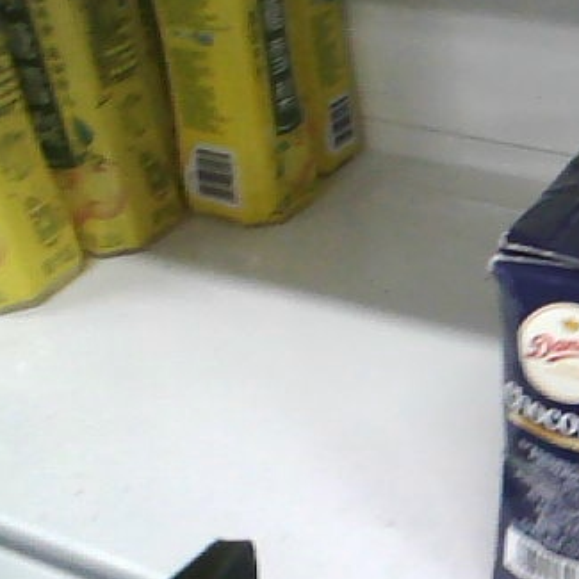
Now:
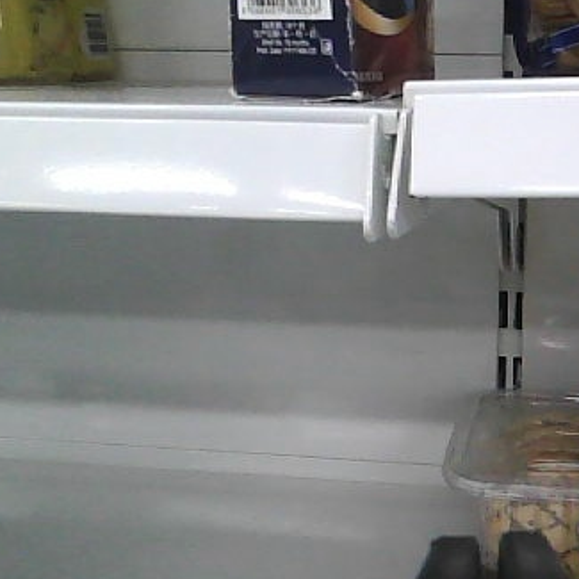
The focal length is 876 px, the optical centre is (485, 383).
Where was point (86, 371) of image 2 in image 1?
hidden
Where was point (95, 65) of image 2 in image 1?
[341, 155]
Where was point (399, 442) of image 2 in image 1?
out of view
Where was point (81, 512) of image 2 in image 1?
hidden
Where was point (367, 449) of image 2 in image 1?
hidden
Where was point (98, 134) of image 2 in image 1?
out of view
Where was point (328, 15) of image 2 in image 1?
out of view
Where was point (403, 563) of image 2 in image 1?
out of view
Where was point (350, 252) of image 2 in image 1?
out of view
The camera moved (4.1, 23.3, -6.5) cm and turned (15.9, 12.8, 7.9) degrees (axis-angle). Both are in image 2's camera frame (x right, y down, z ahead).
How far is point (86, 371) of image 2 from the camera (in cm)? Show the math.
Match in image 1: hidden, so can't triangulate
Depth ≈ 69.9 cm
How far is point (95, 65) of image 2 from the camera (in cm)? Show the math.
Match in image 1: (341, 155)
Lens distortion: small
Corrected for the turn = (341, 155) rotated by (-15.9, -12.8, -7.9) degrees = (121, 433)
Disparity in y = 433 − 65 = 368 px
Pixels from centre = 433 − 383 = 50 px
Depth = (focal length × move down − pixels from centre × move ahead) / disparity = (876 × 23.3 − 50 × (-6.5)) / 368 = (20410.8 − (-325)) / 368 = 20735.8 / 368 = 56.3 cm
